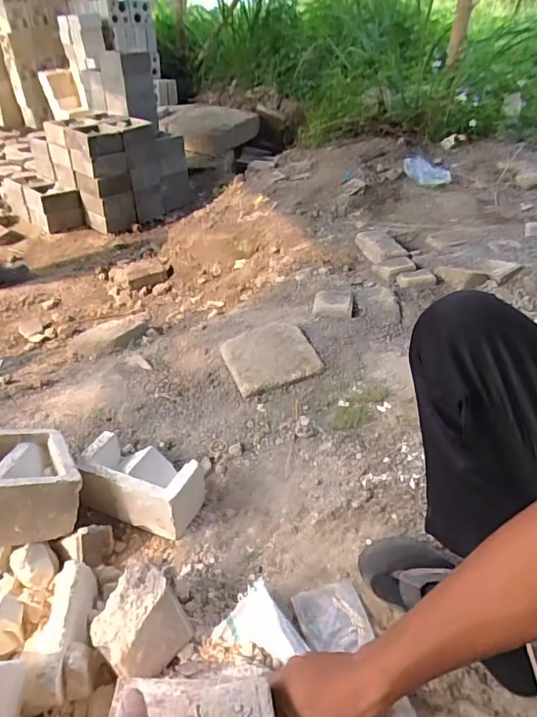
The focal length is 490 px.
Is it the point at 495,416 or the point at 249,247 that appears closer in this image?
the point at 495,416

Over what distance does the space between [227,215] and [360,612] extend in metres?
1.56

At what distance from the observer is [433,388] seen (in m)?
0.54

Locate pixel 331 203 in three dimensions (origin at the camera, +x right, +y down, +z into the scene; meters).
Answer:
(0.261, -0.637, 2.016)

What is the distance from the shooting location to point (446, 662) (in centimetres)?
41.0

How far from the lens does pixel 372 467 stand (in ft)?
3.01

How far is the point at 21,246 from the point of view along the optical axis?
2.41m

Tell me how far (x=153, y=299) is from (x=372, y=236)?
2.854 feet

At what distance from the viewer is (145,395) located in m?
1.12

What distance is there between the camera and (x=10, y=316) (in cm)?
190.7

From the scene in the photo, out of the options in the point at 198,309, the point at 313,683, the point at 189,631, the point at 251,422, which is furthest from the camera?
the point at 198,309

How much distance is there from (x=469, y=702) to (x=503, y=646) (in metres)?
0.30

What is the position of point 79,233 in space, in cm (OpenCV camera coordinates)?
(-98.5, -65.2, 256.1)

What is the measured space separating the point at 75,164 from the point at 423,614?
247.3cm

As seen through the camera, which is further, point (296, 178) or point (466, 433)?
point (296, 178)

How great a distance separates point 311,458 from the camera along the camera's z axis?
3.146 ft

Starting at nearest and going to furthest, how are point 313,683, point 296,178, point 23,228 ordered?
point 313,683, point 296,178, point 23,228

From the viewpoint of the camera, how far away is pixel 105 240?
250.6 cm

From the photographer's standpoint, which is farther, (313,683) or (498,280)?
(498,280)

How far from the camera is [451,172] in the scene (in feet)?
7.77

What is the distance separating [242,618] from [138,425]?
46.6 cm

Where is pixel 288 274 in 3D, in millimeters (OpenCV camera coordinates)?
(67, -278, 1624)

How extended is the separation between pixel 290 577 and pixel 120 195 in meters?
2.21
